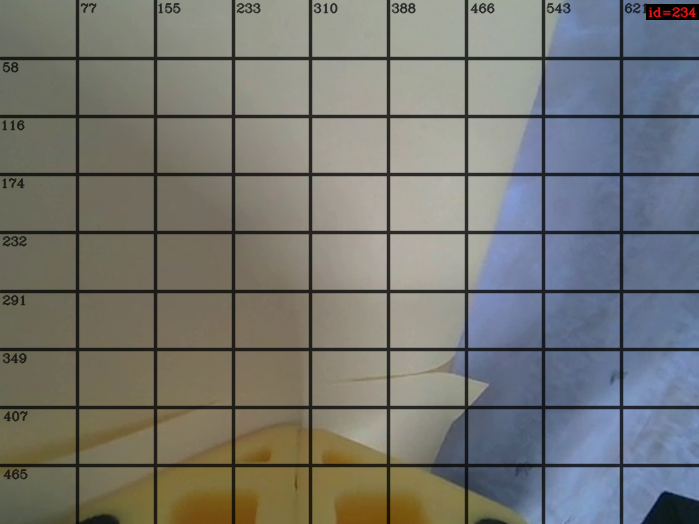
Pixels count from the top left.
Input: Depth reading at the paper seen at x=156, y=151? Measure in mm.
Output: 58
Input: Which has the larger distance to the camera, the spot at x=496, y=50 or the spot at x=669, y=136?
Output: spot at x=669, y=136
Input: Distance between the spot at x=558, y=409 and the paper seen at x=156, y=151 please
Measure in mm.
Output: 152
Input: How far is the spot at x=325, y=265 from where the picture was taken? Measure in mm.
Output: 83
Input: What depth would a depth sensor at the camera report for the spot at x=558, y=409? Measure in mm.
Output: 176
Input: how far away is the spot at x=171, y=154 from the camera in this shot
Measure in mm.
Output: 59
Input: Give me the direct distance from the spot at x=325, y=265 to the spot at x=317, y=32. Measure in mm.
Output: 32
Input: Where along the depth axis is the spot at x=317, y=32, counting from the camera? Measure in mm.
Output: 66
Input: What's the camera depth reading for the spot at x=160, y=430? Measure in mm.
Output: 72
